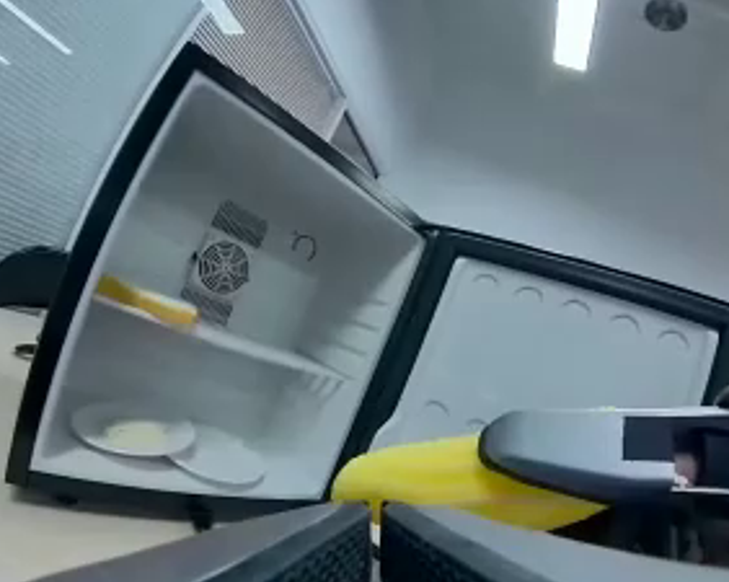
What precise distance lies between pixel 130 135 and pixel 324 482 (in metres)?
0.490

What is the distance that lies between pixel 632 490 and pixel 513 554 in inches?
3.22

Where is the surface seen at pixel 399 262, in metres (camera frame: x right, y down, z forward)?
(0.052, -0.042, 0.575)

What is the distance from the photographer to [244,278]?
2.016 feet

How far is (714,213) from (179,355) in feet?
11.115

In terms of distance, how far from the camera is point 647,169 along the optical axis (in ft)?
8.279

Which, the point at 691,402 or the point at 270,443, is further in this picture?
the point at 270,443

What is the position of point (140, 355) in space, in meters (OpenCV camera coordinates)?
(-0.331, 0.094, 0.529)

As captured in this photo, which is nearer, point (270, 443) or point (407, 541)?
point (407, 541)

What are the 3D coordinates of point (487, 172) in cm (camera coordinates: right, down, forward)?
(99.2, -97.1, 302.3)

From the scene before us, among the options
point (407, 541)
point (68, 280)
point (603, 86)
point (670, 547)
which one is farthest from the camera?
point (603, 86)

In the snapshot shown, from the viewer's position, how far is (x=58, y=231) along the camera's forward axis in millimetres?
1095

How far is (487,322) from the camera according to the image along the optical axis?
0.483 meters

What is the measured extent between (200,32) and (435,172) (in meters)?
2.243

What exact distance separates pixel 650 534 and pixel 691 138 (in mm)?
3574

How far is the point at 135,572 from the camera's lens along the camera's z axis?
0.061m

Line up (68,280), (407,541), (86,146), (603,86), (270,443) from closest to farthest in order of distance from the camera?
(407,541) → (68,280) → (270,443) → (86,146) → (603,86)

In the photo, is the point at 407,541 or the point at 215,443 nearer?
the point at 407,541

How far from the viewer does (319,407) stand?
0.579m

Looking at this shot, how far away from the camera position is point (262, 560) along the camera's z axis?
0.071 meters

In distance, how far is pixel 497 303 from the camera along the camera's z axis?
1.584ft

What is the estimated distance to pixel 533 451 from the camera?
139mm

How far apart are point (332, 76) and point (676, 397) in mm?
2343
